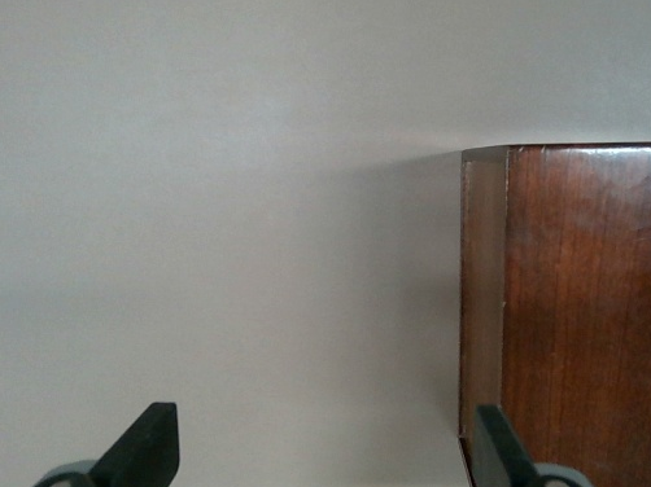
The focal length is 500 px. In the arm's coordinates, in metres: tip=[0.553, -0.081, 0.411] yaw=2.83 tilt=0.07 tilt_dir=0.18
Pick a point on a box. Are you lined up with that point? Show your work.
Box: at (625, 327)
Going straight down, the gripper lands at: (370, 251)
Error right in the image ~ 0.193 m
Error up in the image ~ -0.028 m
Image right, in the arm's axes = (cos(yaw), sin(yaw)) = (cos(2.83), sin(2.83)) = (-0.952, 0.307)
Image up, in the arm's axes = (-sin(yaw), cos(yaw)) = (-0.307, -0.952)
Move = error right * image right + error up * image up = 0.193 * (-0.952, 0.307) + (-0.028) * (-0.307, -0.952) = (-0.175, 0.086) m
New position = tip + move = (0.553, -0.081) + (-0.175, 0.086) = (0.378, 0.005) m
Distance to move = sqrt((-0.175)**2 + 0.086**2) = 0.195 m
Lined up (within 0.02 m)? 0.195 >= 0.02, so no
